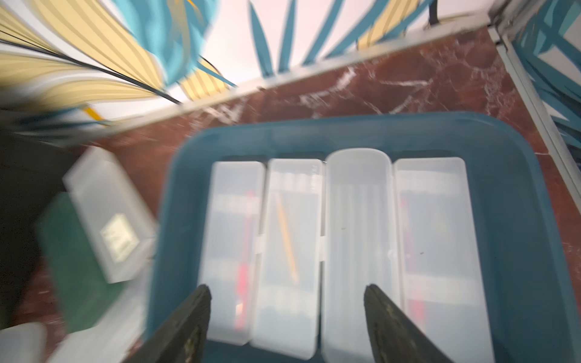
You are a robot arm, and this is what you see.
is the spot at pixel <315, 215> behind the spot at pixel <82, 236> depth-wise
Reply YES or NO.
NO

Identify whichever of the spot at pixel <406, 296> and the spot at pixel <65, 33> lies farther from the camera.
spot at pixel <65, 33>

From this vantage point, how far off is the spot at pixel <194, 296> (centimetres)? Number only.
8.4

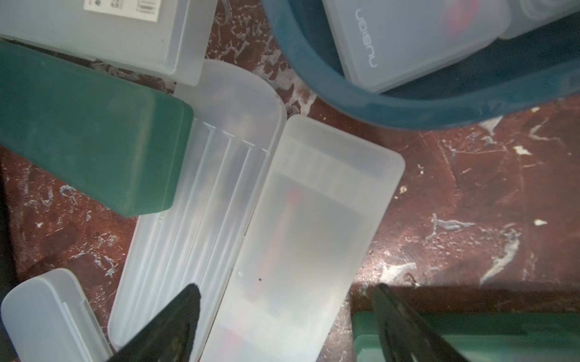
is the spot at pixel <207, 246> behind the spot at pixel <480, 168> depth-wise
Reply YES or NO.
YES

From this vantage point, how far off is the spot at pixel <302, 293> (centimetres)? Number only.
12.3

